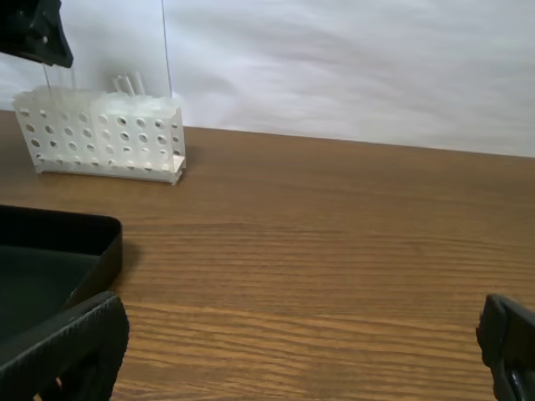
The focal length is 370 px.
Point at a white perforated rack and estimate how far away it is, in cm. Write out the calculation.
Location: (100, 134)
Endpoints: (21, 127), (182, 141)
Apparent span = sqrt((182 - 21)^2 + (141 - 127)^2) = 162 px
Physical span ≈ 18.5 cm
Depth = focal length * physical span / apparent span = 370 * 18.5 / 162 = 42.3 cm
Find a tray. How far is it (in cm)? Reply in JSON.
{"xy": [33, 257], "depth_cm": 33.4}
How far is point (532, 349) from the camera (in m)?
0.08
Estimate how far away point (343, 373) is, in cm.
26.9
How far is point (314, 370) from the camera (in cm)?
26.9
